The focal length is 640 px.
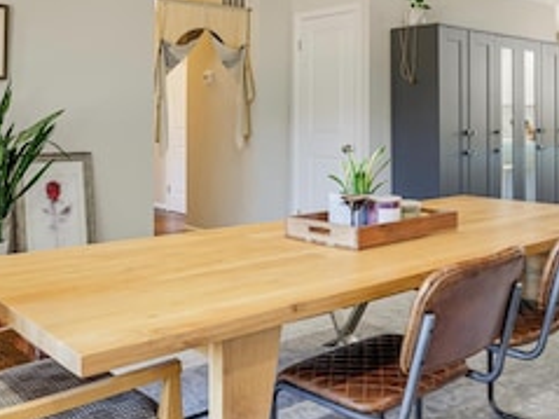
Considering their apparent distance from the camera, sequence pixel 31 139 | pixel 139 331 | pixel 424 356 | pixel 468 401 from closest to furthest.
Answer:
pixel 139 331 → pixel 424 356 → pixel 468 401 → pixel 31 139

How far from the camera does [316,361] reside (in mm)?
1967

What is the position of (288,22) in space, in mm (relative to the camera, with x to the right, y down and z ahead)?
(105, -1678, 5593)

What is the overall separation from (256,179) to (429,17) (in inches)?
80.4

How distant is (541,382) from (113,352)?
217cm

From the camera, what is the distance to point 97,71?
15.7 ft

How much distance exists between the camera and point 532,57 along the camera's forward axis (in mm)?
5460

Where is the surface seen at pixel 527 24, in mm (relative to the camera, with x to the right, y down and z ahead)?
(2559, -1897, 6129)

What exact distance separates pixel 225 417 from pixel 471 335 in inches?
25.3

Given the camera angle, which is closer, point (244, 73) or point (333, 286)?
point (333, 286)

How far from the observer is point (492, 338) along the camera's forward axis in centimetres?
176

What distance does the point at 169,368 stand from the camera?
152 centimetres

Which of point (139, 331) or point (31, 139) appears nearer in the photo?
point (139, 331)

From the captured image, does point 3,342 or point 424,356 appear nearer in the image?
point 424,356

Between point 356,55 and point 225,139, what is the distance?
1626mm

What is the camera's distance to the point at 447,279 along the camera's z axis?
1482 mm

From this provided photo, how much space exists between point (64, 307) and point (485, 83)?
429 cm

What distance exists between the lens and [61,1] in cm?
459

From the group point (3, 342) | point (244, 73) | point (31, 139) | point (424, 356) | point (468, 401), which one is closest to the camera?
point (424, 356)

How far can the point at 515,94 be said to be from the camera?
530 centimetres

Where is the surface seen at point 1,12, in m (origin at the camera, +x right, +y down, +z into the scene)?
(-1.79, -1.32, 4.38)

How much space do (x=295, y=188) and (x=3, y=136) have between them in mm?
2305

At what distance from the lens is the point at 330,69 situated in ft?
17.2
